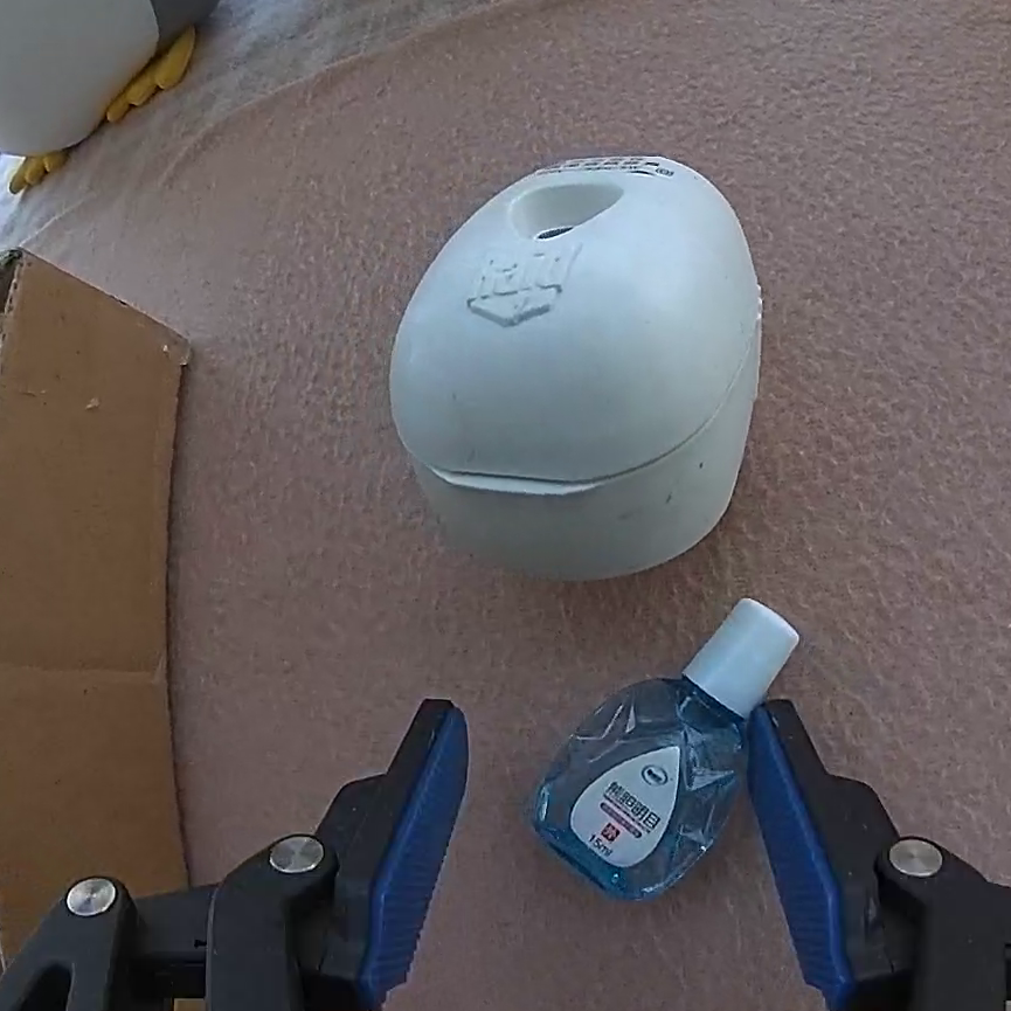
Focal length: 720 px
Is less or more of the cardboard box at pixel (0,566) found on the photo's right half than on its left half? Less.
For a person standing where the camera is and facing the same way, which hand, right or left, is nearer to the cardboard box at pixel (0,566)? Left.
